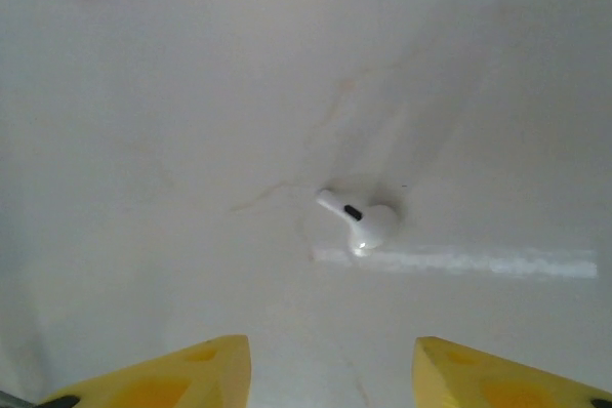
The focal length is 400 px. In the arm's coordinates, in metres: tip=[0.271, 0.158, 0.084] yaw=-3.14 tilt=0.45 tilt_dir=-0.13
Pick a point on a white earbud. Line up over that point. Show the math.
White earbud: pixel (372, 225)
Spot straight below the gripper: (410, 233)
Error right in the picture: about -0.015 m
Error up in the picture: about 0.001 m
Picture right, in the arm's axes = (cos(yaw), sin(yaw)) = (cos(-3.14), sin(-3.14)) = (-1.000, -0.002)
Picture up, in the arm's axes = (-sin(yaw), cos(yaw)) = (0.002, -1.000)
Move = error right * picture right + error up * picture up = -0.015 * (-1.000, -0.002) + 0.001 * (0.002, -1.000) = (0.015, -0.001) m
Target = tip + move = (0.271, 0.158) + (0.015, -0.001) = (0.286, 0.157) m
Length of the move = sqrt(0.015^2 + (-0.001)^2) = 0.015 m
Lined up before the move (within 0.02 m)? 0.015 < 0.02, so yes
